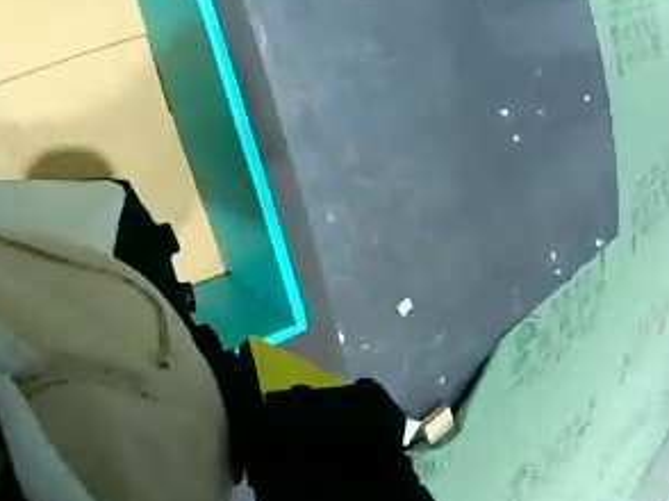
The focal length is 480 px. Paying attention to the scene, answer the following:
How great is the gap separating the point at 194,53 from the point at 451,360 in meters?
1.613

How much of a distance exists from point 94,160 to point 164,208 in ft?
0.227

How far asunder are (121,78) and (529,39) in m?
1.735

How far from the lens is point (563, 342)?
2072mm

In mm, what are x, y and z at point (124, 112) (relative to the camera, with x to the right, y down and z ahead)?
(-162, -106, 338)

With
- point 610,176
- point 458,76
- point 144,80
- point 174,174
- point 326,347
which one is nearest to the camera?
point 144,80

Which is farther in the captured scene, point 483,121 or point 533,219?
point 533,219

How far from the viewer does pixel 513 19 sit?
158.2 centimetres

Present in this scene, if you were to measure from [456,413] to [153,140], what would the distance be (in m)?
1.710

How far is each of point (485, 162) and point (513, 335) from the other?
70.4cm

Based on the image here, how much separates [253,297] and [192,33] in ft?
0.621

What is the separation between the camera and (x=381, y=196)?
140.1cm

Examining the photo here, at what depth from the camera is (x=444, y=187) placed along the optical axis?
1517mm

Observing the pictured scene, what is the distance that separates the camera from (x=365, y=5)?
1270mm

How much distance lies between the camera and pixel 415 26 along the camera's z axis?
1365 mm

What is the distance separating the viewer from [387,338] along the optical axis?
1.528 m

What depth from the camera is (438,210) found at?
1.519 metres

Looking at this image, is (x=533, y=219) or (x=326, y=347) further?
(x=533, y=219)

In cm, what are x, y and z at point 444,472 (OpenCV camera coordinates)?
(50.4, 92.3, 183.8)

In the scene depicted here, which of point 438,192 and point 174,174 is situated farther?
point 438,192

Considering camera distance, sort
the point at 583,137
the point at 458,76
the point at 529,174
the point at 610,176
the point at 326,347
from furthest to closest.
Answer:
the point at 610,176, the point at 583,137, the point at 529,174, the point at 458,76, the point at 326,347

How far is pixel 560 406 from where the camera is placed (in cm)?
222.4

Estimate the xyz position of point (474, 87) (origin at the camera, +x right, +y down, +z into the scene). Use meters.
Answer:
(0.493, -0.516, 1.520)
